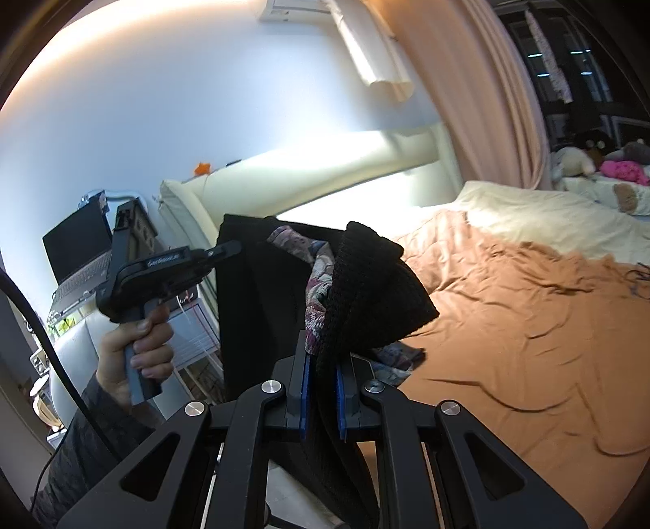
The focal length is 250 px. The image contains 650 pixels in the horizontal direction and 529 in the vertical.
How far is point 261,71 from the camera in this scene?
92.2cm

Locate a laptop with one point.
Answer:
(77, 252)

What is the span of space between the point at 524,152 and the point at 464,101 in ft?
1.558

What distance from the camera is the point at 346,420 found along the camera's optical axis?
0.066 metres

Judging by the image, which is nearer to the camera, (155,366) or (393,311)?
(393,311)

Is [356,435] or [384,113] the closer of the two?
[356,435]

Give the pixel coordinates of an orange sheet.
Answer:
[508, 326]

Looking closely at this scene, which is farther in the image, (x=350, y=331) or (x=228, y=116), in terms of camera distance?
(x=228, y=116)

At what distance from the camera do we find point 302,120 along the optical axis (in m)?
1.048

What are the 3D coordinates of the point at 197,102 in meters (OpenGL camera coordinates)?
(-0.536, 0.760, -0.849)

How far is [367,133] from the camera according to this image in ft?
3.863

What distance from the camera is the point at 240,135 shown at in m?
0.957

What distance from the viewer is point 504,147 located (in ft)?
3.522

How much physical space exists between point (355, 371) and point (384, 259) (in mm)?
41

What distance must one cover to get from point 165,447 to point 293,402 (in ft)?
0.135

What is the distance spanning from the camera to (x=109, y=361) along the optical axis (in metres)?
0.194

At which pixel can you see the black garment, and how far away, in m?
(366,285), 0.090 m

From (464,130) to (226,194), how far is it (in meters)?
1.432

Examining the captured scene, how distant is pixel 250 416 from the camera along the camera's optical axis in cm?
6.2

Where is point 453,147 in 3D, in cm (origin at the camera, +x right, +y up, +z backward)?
(86.6, 83.9, -137.3)
